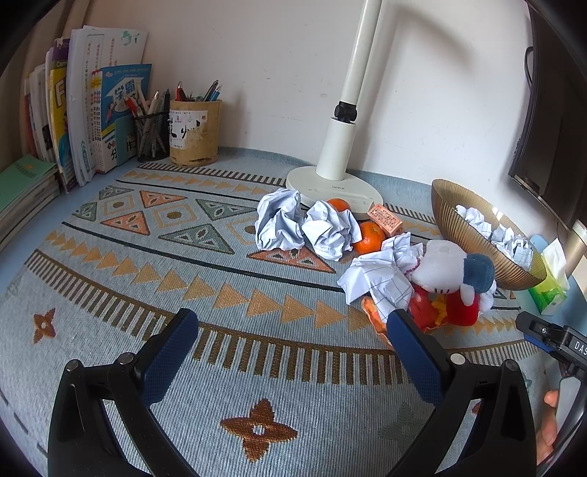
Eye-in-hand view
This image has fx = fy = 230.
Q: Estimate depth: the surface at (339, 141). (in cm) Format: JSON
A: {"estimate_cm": 31.7}
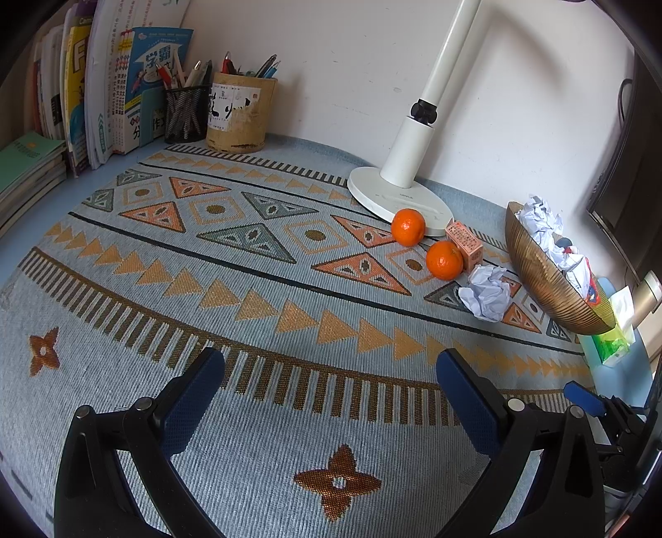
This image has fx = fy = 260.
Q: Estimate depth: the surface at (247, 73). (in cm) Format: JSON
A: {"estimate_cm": 27.4}
